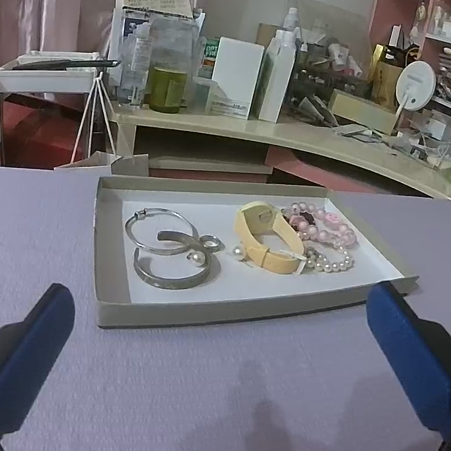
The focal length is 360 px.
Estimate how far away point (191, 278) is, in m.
0.277
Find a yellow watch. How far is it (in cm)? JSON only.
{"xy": [257, 217], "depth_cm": 35.9}
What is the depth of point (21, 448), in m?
0.128
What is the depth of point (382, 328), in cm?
8.9
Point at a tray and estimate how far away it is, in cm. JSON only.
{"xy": [237, 290], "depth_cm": 28.9}
